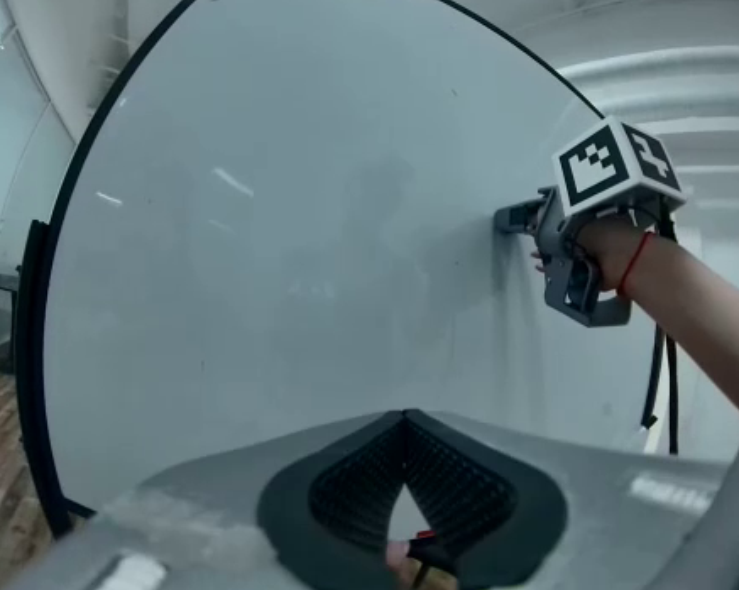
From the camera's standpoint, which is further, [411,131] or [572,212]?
[411,131]

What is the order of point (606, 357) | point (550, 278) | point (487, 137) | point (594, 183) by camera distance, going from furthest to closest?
point (606, 357), point (487, 137), point (550, 278), point (594, 183)

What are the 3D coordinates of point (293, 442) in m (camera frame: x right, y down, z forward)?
(-0.075, 0.141, 0.227)

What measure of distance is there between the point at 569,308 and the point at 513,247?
0.466 feet

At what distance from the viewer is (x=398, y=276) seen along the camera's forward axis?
0.854 ft

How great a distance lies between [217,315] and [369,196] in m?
0.18

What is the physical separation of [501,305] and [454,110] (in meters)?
0.27

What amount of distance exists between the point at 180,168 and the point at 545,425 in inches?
22.48

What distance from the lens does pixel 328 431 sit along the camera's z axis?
0.783 feet

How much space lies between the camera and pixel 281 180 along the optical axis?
229 millimetres

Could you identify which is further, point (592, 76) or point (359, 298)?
point (592, 76)

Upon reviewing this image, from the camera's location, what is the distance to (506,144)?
30.8cm

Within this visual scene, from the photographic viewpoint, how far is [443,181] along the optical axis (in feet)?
0.91

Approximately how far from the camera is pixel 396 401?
259mm

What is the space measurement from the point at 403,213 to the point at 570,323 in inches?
12.79

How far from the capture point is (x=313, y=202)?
237mm

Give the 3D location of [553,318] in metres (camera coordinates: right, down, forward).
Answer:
(0.273, 0.039, 0.325)

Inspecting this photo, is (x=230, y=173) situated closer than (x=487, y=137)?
Yes

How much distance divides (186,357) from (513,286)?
37.2cm

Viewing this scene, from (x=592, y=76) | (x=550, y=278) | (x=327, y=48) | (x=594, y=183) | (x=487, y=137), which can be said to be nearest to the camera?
(x=594, y=183)

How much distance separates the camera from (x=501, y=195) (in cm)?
30.1

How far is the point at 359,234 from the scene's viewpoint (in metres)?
0.25

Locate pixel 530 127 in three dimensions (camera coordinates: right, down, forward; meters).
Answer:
(0.264, -0.280, 0.325)
